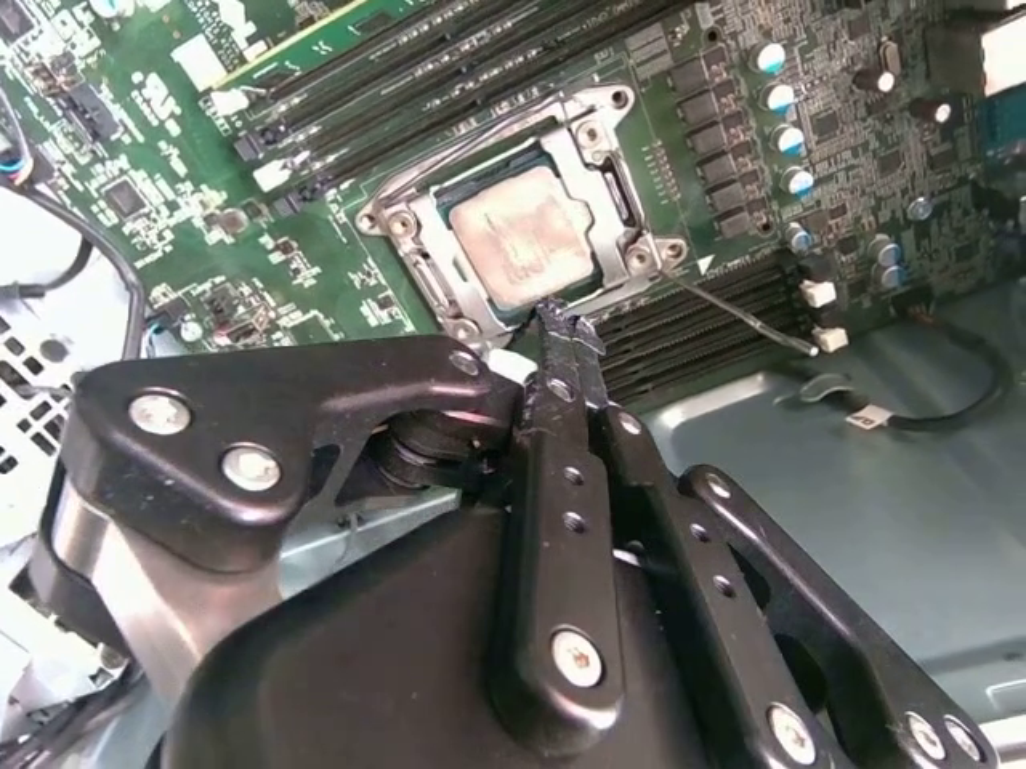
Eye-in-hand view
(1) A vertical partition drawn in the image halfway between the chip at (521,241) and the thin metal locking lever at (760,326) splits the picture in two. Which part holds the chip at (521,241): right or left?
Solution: left
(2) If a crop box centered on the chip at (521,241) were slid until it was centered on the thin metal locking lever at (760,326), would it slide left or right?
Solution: right
